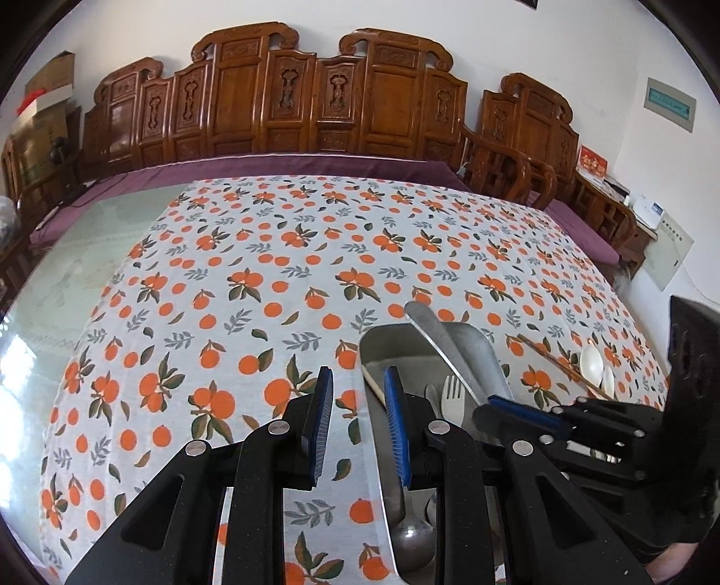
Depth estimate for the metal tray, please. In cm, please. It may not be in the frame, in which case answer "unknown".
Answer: 24.7 cm
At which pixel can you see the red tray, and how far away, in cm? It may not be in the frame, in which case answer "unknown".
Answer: unknown
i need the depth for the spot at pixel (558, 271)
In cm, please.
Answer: 45.0 cm
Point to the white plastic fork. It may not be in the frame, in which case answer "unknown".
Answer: (452, 396)
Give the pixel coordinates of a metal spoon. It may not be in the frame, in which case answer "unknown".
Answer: (410, 536)
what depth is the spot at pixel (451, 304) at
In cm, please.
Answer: 34.1 cm
